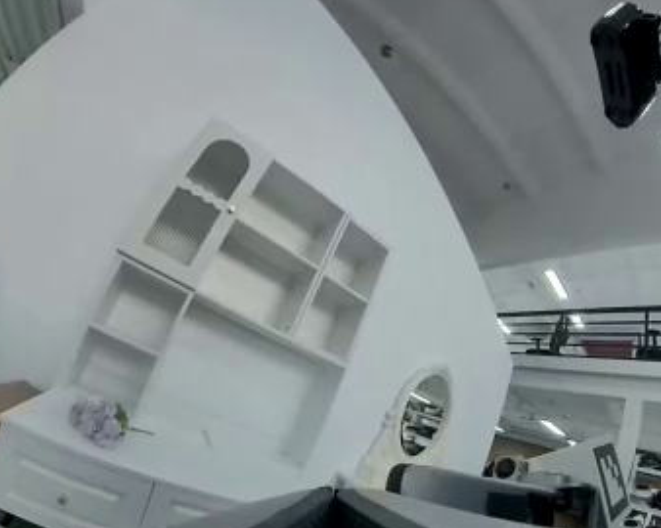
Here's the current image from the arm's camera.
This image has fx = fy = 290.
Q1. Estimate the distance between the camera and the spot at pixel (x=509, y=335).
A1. about 476.9 centimetres

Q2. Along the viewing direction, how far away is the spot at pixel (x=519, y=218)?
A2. about 469.4 centimetres

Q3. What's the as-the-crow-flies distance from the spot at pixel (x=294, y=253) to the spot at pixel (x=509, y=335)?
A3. about 506.7 centimetres

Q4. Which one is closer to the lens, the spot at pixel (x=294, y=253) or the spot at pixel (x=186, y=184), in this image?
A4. the spot at pixel (x=186, y=184)

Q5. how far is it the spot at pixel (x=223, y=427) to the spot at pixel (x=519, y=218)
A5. about 536.4 centimetres

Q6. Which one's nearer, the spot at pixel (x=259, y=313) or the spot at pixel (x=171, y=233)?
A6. the spot at pixel (x=171, y=233)

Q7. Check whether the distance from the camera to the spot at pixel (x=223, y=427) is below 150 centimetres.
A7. yep

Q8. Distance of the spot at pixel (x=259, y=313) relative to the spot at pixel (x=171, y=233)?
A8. about 52.9 centimetres

